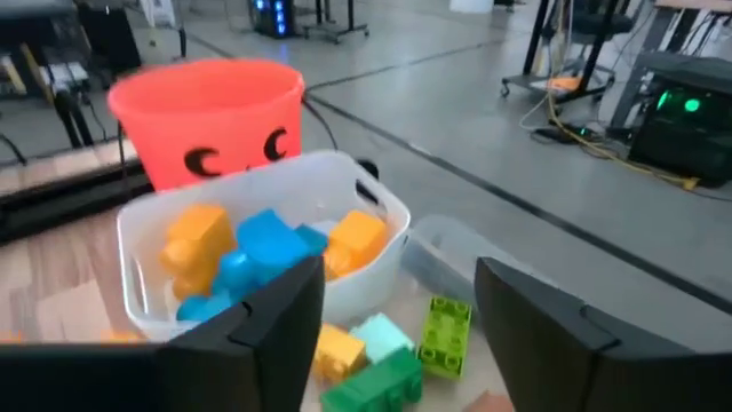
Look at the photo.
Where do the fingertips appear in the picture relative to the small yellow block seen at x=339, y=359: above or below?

Above

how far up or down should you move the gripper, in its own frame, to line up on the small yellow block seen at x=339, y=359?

0.118 m down

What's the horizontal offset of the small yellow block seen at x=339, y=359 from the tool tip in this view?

0.029 m to the left

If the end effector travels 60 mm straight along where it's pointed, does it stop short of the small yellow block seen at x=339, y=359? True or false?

True

